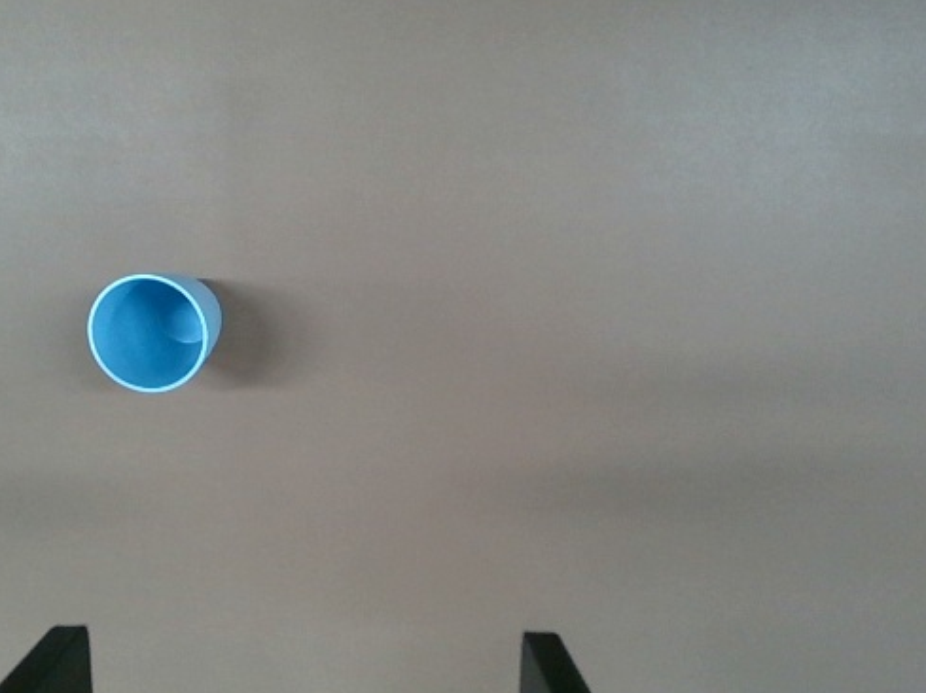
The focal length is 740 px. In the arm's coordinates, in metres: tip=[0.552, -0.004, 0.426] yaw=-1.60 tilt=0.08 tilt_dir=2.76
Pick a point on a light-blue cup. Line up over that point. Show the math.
Light-blue cup: at (156, 320)
Spot straight below the gripper: (357, 350)
Gap right in the picture: about -0.157 m
Gap up in the picture: about 0.026 m
Picture right, in the arm's axes = (cos(yaw), sin(yaw)) = (cos(-1.60), sin(-1.60)) = (-0.029, -1.000)
Picture up, in the arm's axes = (-sin(yaw), cos(yaw)) = (1.000, -0.029)
Move = gap right * picture right + gap up * picture up = -0.157 * (-0.029, -1.000) + 0.026 * (1.000, -0.029) = (0.031, 0.156) m
New position = tip + move = (0.552, -0.004) + (0.031, 0.156) = (0.583, 0.152) m
Distance to move = sqrt(0.031^2 + 0.156^2) = 0.159 m
Lined up before the move (within 0.02 m)? 0.159 >= 0.02, so no
